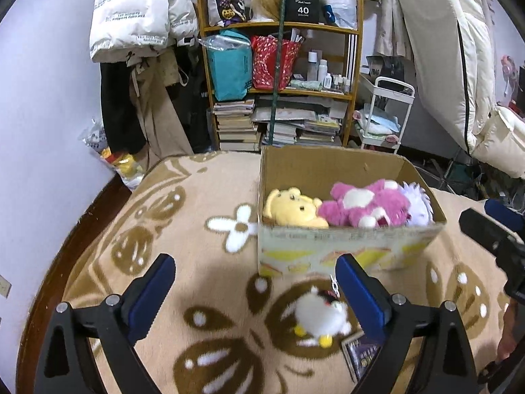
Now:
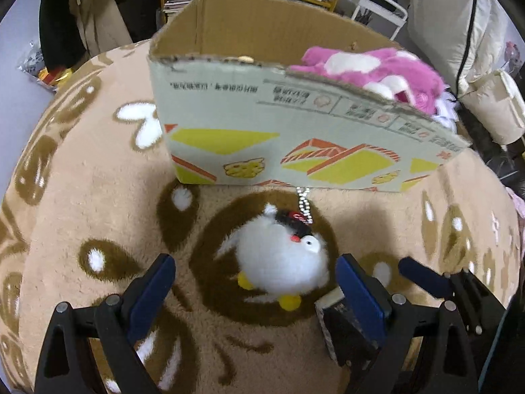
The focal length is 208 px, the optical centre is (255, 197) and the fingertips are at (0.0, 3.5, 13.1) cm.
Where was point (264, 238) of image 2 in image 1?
[310, 305]
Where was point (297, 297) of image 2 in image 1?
[330, 338]
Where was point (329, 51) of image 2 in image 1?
[346, 187]
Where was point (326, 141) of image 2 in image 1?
[342, 250]
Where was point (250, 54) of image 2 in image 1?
[297, 183]
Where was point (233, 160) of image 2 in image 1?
[293, 263]
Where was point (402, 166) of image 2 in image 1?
[396, 253]
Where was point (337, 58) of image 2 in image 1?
[349, 195]
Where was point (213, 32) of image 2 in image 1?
[272, 174]
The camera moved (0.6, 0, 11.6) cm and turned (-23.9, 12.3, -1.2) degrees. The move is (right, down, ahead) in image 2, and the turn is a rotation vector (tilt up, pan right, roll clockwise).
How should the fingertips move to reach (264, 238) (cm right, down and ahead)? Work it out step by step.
Same point in image 1: (310, 305)
Lens distortion: too large to triangulate
Depth by eye ≈ 12.5 cm
Right of the camera = (x - centre x) × depth / focal length = (264 - 255) × 12.5 / 208 = 0.5 cm
Down from the camera = (y - centre y) × depth / focal length = (238 - 197) × 12.5 / 208 = 2.5 cm
Offset = (right, down, depth) - fingertips = (0.5, 2.5, 12.5) - (0.0, 3.5, 13.1) = (0.5, -1.0, -0.6) cm
Would closing now pinch that exact spot? maybe
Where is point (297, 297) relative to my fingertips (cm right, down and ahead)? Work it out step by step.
Same point in image 1: (330, 338)
Lens distortion: too large to triangulate
Depth by eye ≈ 13.0 cm
Right of the camera ≈ 2.9 cm
Down from the camera ≈ 6.9 cm
Offset = (right, down, depth) - fingertips = (2.9, 6.9, 13.0) - (0.0, 3.5, 13.1) = (2.9, 3.4, -0.1) cm
Would closing now pinch that exact spot? no
